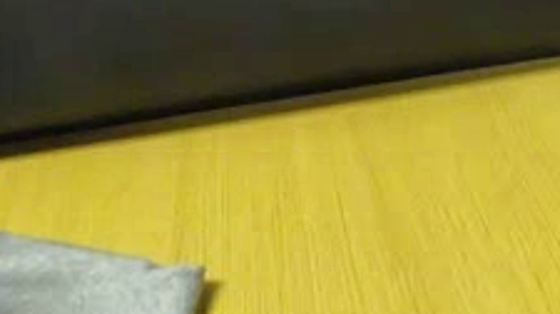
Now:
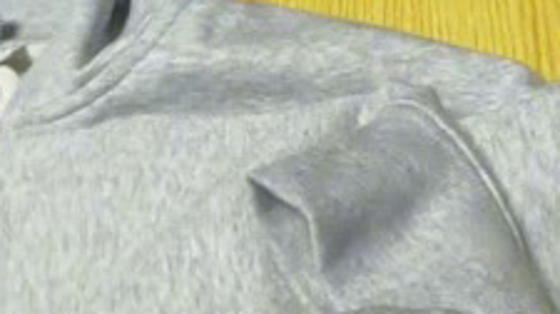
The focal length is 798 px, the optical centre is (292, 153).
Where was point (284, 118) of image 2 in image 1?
[11, 299]
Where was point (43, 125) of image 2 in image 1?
out of view
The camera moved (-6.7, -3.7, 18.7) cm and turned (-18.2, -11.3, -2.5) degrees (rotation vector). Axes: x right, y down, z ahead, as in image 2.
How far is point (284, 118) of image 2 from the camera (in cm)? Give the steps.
In image 1: (11, 299)
Lens distortion: too large to triangulate
Estimated depth: about 26.4 cm
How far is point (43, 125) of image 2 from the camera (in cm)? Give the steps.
In image 1: out of view, so can't triangulate
Estimated depth: about 28.8 cm
